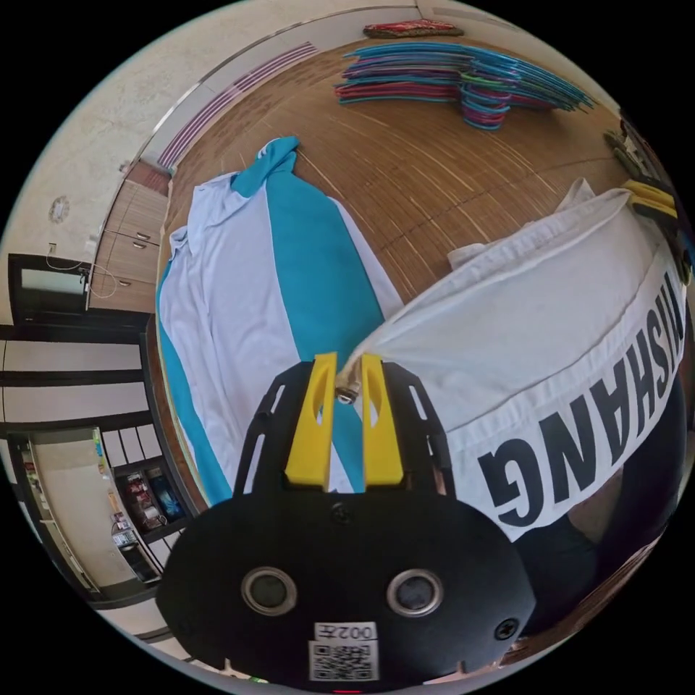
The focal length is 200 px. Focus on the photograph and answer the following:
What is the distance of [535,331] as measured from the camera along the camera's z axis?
0.131 m

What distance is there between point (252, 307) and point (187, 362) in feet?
0.692

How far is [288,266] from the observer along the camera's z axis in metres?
0.230

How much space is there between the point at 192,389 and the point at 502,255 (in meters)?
0.493

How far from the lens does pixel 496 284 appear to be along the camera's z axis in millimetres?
139

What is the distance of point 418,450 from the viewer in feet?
0.221

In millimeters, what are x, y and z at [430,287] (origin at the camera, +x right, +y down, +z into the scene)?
(71, -61, 174)

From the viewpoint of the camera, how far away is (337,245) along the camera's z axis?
205 millimetres

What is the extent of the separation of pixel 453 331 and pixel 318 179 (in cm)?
27.3

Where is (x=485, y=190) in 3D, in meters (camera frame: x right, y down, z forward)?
(0.143, -0.175, 0.149)

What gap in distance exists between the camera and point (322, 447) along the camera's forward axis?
7.0 cm

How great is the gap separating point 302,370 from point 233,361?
0.711 ft

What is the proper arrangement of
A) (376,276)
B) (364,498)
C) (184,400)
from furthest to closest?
(184,400), (376,276), (364,498)

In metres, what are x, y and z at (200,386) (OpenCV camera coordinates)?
(-0.268, 0.058, 0.300)

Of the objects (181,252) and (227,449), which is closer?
(227,449)

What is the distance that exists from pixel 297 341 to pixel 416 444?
182 mm

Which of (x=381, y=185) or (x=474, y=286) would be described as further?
(x=381, y=185)

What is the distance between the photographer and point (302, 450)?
0.223 ft

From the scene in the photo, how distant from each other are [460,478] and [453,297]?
0.151 metres

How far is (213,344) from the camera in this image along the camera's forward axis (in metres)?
0.264

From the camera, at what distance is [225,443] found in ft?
0.910

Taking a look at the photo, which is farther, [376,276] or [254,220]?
[254,220]

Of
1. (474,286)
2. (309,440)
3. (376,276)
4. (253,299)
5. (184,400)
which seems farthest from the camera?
(184,400)
